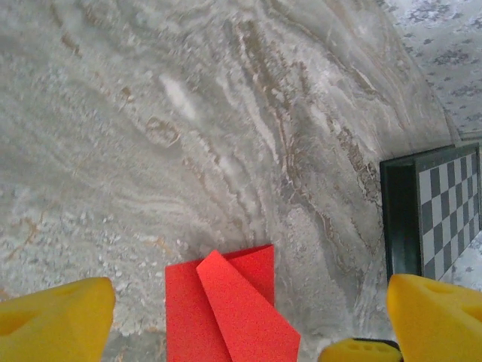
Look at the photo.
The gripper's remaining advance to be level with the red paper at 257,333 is 0.07 meters.
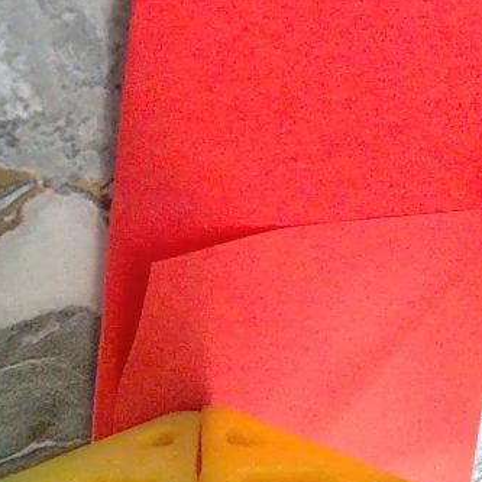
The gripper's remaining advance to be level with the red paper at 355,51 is 0.01 meters.
